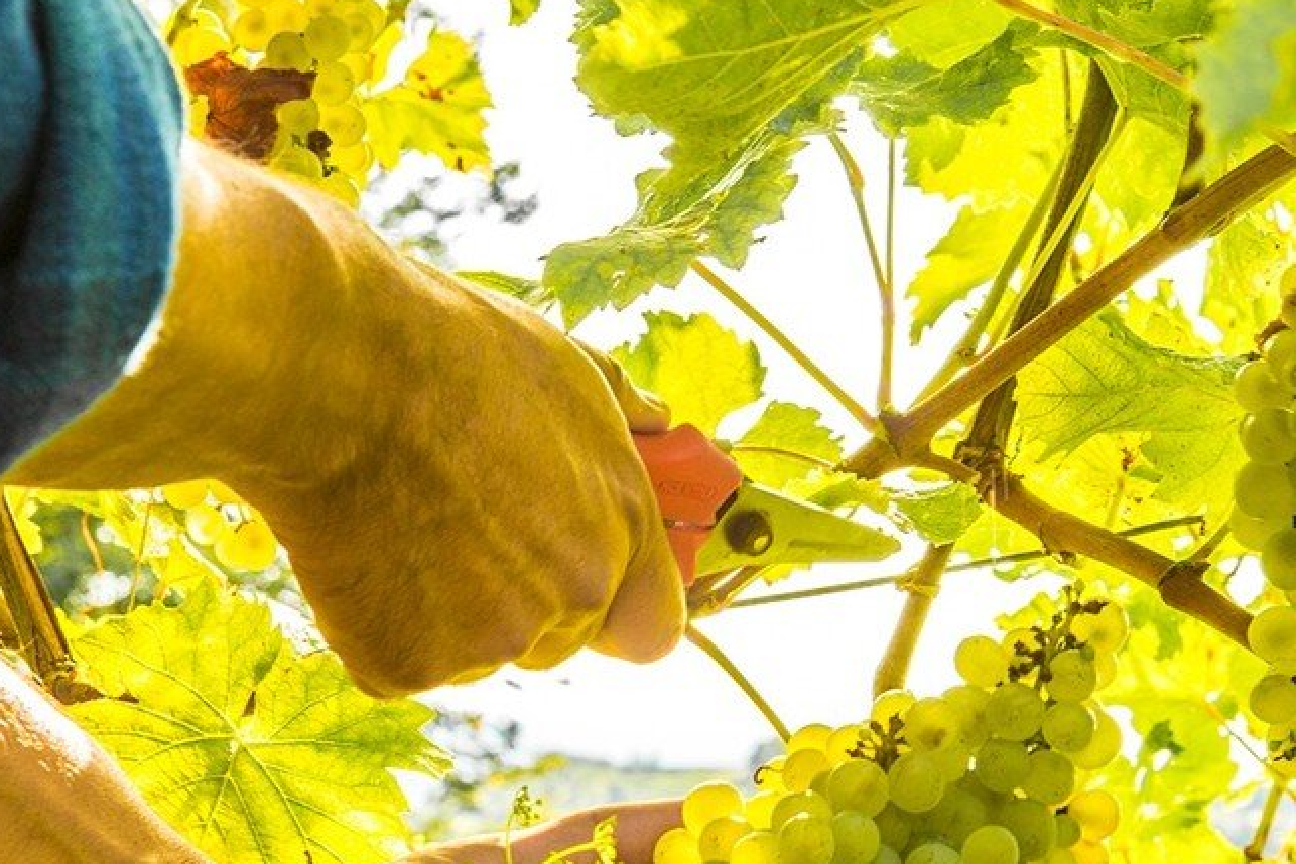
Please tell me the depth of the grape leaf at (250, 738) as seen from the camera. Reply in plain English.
Looking through the camera, the grape leaf at (250, 738) is about 91.6 centimeters away.
